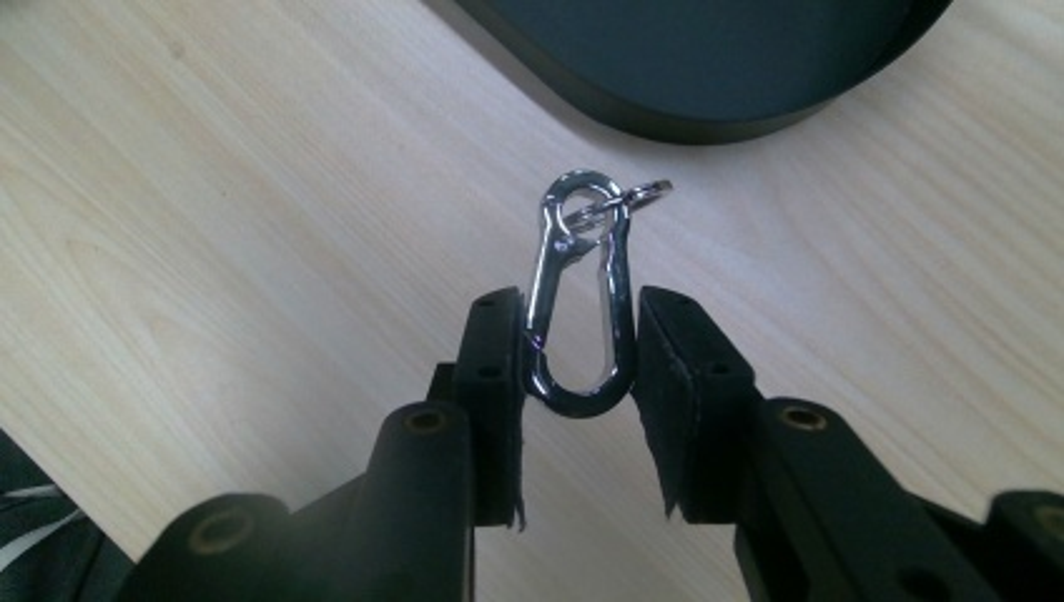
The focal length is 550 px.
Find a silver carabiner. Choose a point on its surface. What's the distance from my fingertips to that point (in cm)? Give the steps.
Where the fingertips would meet: pixel (574, 332), depth ≈ 11.2 cm
Silver carabiner: pixel (563, 247), depth ≈ 10.9 cm
Forward = object depth − fingertip depth = 10.9 − 11.2 = -0.3 cm
Right of the fingertips ≈ -0.2 cm
Down from the fingertips ≈ -1.7 cm
Distance = √(forward² + right² + down²) = √((-0.3)² + (-0.2)² + (-1.7)²) = 1.7 cm
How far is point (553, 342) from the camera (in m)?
0.192
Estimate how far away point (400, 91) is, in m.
0.194
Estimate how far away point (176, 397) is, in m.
0.200
